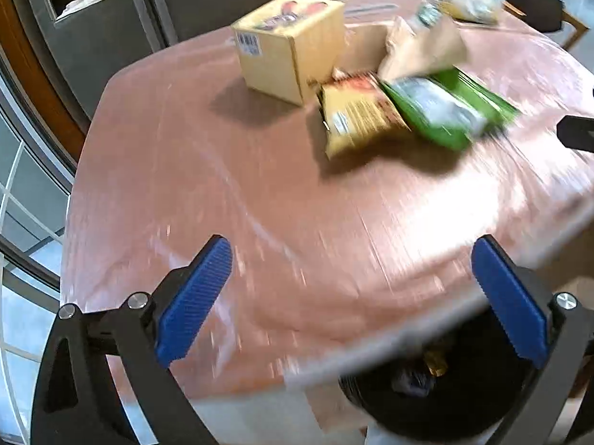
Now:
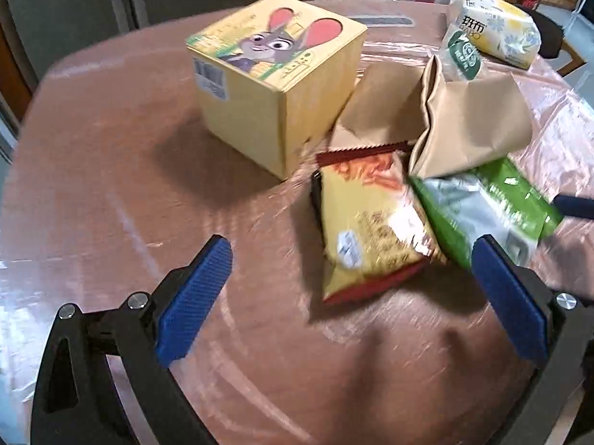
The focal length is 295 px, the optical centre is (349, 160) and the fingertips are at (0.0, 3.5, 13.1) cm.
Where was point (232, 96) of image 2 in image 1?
[263, 51]
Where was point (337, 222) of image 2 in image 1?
[332, 110]
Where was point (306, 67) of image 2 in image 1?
[305, 25]
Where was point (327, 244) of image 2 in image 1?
[326, 121]
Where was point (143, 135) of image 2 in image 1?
[200, 96]
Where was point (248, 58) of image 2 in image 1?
[271, 26]
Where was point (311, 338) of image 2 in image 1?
[321, 189]
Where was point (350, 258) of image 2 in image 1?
[341, 126]
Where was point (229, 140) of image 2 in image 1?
[264, 89]
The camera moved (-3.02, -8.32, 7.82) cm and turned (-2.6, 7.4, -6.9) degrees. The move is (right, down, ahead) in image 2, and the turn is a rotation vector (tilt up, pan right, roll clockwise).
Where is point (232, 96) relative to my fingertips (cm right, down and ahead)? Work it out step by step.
Match in image 1: (263, 51)
Lens distortion: too large to triangulate
Depth by eye ≈ 14.3 cm
Right of the camera ≈ -6.1 cm
Down from the camera ≈ -3.4 cm
From the fingertips = (right, down, depth) - fingertips = (-6.1, -3.4, 14.3) - (0.0, 3.5, 13.1) = (-6.1, -6.9, 1.2) cm
Between the fingers? no
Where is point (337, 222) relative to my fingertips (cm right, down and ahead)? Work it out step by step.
Match in image 1: (332, 110)
Lens distortion: small
Without the rotation = (332, 110) rotated by (2.6, -7.4, 6.9) degrees = (300, 91)
Parallax in y = 91 - 222 = -131 px
Pixels from centre = 91 - 160 = -69 px
Depth = (focal length · move down - pixels from centre · move ahead) / parallax = (295 · (-8.32) - (-69) · 7.82) / (-131) = (-2454.4 - (-539.58)) / (-131) = -1914.82 / (-131) = 14.6 cm
Right of the camera = (x - centre x) · depth / focal length = (337 - 349) · 14.6 / 295 = -0.6 cm
Down from the camera = (y - centre y) · depth / focal length = (222 - 160) · 14.6 / 295 = 3.1 cm
From the fingertips = (right, down, depth) - fingertips = (-0.6, 3.1, 14.6) - (0.0, 3.5, 13.1) = (-0.6, -0.4, 1.5) cm
Between the fingers? no
